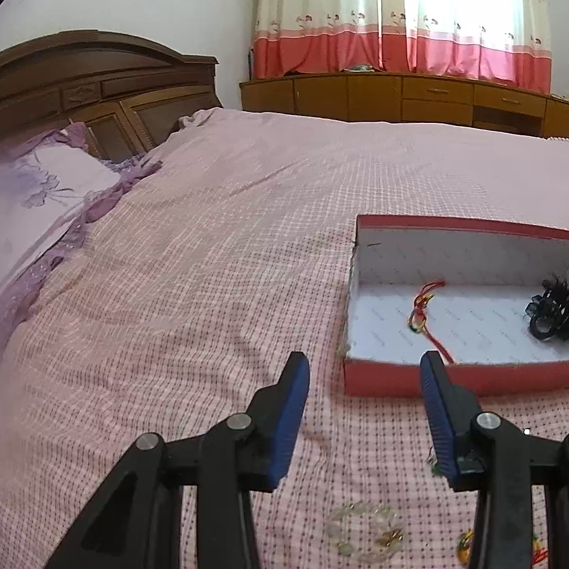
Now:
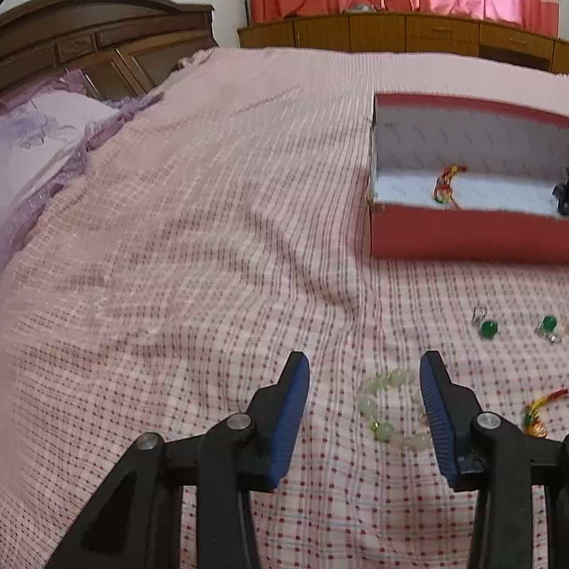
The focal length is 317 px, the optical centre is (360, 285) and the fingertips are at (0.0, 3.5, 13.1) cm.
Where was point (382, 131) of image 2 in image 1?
[364, 251]
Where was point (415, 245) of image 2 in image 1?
[383, 388]
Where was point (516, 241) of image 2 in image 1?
[476, 383]
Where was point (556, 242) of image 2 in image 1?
[516, 381]
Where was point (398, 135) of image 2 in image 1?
[379, 255]
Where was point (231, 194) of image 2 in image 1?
[221, 313]
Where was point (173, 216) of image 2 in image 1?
[169, 331]
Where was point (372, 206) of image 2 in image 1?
[345, 359]
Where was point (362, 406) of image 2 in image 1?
[330, 530]
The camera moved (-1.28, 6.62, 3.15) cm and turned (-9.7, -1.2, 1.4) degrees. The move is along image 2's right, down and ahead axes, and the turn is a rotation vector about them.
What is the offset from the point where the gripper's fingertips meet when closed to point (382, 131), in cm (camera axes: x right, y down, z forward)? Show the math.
Same point in image 1: (364, 251)
Lens distortion: too large to triangulate
Estimated depth ~ 30.7 cm
Right of the camera ~ 2.3 cm
Down from the camera ~ -16.3 cm
From the fingertips = (right, down, depth) - fingertips = (2.3, -16.3, 30.7) - (0.0, 3.5, 13.1) = (2.3, -19.8, 17.6) cm
Between the fingers? no
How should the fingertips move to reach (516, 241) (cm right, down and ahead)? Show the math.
Same point in image 1: (476, 383)
Lens distortion: too large to triangulate
Estimated depth ~ 20.1 cm
Right of the camera ~ 10.9 cm
Down from the camera ~ -3.1 cm
From the fingertips = (right, down, depth) - fingertips = (10.9, -3.1, 20.1) - (0.0, 3.5, 13.1) = (10.9, -6.6, 7.0) cm
Between the fingers? no
